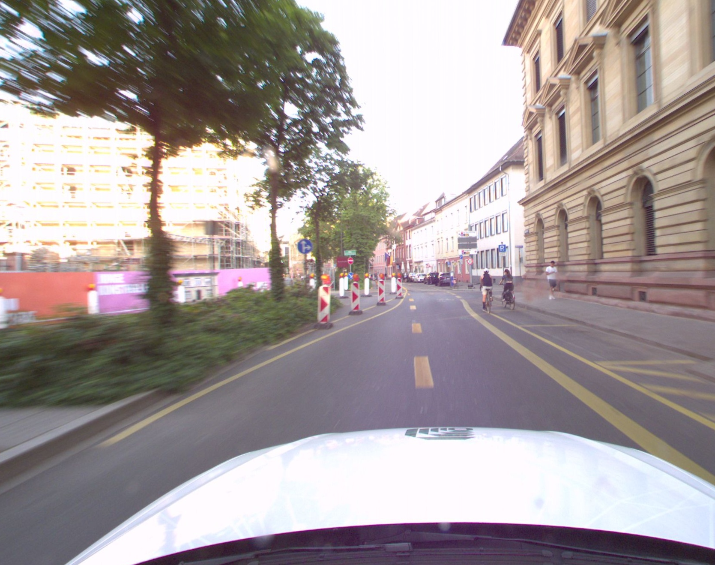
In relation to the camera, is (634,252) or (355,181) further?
(355,181)

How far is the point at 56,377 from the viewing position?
18.4 ft

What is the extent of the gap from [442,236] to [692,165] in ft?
180

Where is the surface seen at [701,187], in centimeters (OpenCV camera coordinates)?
(874, -239, 908)

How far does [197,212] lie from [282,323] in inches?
1811

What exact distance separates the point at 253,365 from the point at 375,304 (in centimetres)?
1301

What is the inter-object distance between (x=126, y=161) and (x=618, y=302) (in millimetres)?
14205

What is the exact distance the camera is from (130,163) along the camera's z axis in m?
7.51

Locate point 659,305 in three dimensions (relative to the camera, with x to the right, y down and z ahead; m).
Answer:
(8.88, 0.68, 10.80)

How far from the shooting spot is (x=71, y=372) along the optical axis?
5617 mm

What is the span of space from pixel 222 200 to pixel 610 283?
149 ft

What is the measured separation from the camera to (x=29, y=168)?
5199 cm

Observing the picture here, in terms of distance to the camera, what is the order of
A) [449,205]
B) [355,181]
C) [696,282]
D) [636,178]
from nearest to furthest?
1. [696,282]
2. [636,178]
3. [355,181]
4. [449,205]

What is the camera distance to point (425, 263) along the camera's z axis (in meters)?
74.9

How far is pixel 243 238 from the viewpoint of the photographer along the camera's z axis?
54.6 meters

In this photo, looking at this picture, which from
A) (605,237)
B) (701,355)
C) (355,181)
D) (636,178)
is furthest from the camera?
(355,181)

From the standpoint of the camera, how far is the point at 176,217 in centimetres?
5289

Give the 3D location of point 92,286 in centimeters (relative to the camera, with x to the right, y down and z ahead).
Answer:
(-1068, 13, 1976)

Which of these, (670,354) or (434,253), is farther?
(434,253)

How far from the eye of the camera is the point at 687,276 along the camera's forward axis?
9506 mm

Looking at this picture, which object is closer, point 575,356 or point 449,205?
point 575,356

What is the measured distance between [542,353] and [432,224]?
211 ft

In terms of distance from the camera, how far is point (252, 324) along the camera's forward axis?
31.9 feet
